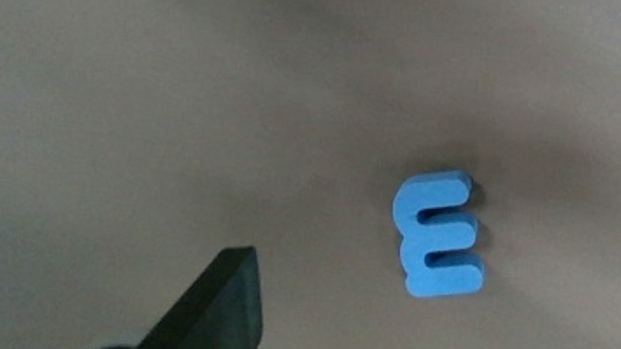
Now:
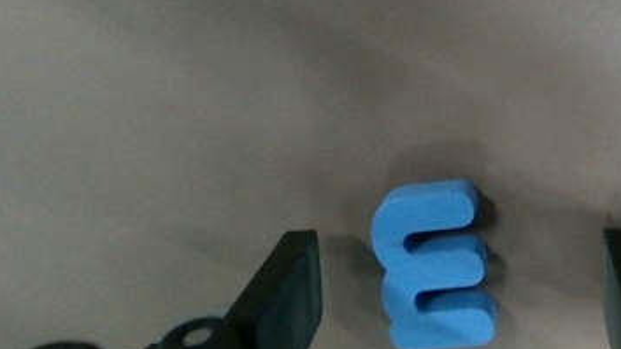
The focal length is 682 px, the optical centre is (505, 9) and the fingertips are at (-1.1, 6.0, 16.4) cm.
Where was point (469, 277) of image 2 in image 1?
[464, 242]
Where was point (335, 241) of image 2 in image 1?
[361, 206]
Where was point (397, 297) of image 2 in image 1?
[411, 256]
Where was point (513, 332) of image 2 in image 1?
[497, 283]
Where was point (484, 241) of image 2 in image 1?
[476, 215]
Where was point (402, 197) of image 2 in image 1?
[415, 183]
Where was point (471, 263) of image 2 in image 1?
[466, 232]
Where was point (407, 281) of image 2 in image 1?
[419, 245]
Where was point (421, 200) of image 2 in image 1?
[429, 185]
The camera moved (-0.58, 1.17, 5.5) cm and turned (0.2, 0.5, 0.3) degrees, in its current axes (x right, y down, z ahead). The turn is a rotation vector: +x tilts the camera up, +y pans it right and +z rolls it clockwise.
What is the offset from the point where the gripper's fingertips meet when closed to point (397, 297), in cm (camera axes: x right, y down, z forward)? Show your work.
Match in image 1: (411, 256)
Lens distortion: small
Without the rotation = (411, 256) rotated by (-0.2, -0.5, -0.3) degrees = (406, 260)
Disparity in y = 260 − 297 = -37 px
Pixels from centre = 260 − 9 = 251 px
Depth = (focal length × move down − pixels from centre × move ahead) ÷ disparity = (682 × 1.17 − 251 × 5.5) ÷ (-37) = (797.94 − 1380.5) ÷ (-37) = -582.56 ÷ (-37) = 15.7 cm
Right of the camera = (x − centre x) × depth ÷ focal length = (397 − 505) × 15.7 ÷ 682 = -2.5 cm
Down from the camera = (y − centre y) × depth ÷ focal length = (297 − 9) × 15.7 ÷ 682 = 6.6 cm
From the fingertips = (right, down, depth) − fingertips = (-2.5, 6.6, 15.7) − (-1.1, 6.0, 16.4) = (-1.4, 0.6, -0.7) cm
Is that point where the fingertips would close? yes
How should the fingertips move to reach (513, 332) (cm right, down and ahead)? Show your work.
Match in image 1: (497, 283)
Lens distortion: small
Without the rotation = (497, 283) rotated by (-0.2, -0.5, -0.3) degrees = (492, 286)
Disparity in y = 286 − 332 = -46 px
Pixels from centre = 286 − 9 = 277 px
Depth = (focal length × move down − pixels from centre × move ahead) ÷ disparity = (682 × 1.17 − 277 × 5.5) ÷ (-46) = (797.94 − 1523.5) ÷ (-46) = -725.56 ÷ (-46) = 15.8 cm
Right of the camera = (x − centre x) × depth ÷ focal length = (513 − 505) × 15.8 ÷ 682 = 0.2 cm
Down from the camera = (y − centre y) × depth ÷ focal length = (332 − 9) × 15.8 ÷ 682 = 7.5 cm
From the fingertips = (right, down, depth) − fingertips = (0.2, 7.5, 15.8) − (-1.1, 6.0, 16.4) = (1.3, 1.5, -0.6) cm
Is that point where the fingertips would close? maybe
